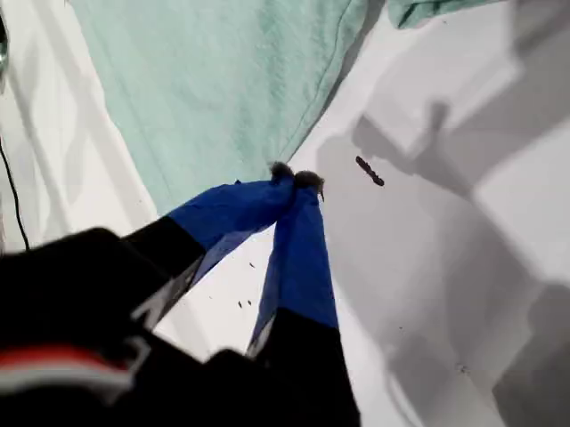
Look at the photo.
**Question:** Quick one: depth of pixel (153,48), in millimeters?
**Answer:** 278 millimeters

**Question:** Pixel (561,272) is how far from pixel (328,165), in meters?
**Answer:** 0.094 meters

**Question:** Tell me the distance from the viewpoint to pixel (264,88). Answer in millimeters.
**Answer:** 213 millimeters

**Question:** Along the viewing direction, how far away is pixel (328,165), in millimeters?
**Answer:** 190 millimeters

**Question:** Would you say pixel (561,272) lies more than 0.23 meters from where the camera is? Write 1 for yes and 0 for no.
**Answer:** 0

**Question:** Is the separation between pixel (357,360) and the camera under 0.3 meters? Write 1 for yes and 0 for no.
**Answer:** 1

